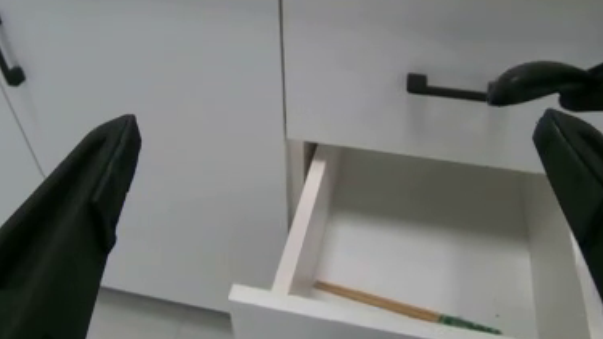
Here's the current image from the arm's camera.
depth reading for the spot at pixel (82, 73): 0.639 m
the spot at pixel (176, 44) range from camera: 0.582 m
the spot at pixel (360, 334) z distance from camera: 0.472 m
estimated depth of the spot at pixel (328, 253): 0.726 m
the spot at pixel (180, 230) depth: 0.806 m
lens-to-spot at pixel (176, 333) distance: 1.002 m
